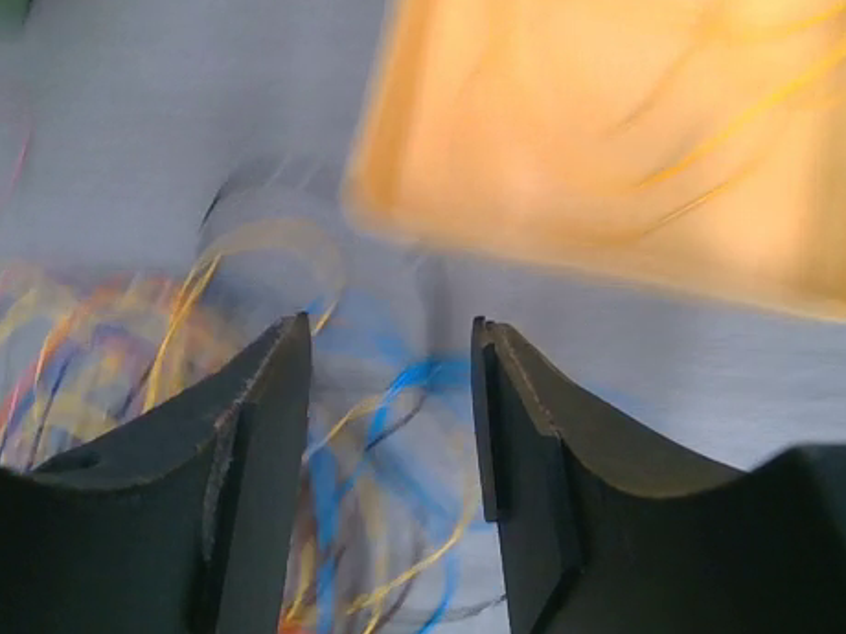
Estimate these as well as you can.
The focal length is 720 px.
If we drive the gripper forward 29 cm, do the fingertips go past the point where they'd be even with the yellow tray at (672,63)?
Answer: yes
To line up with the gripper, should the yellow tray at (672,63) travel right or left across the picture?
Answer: left
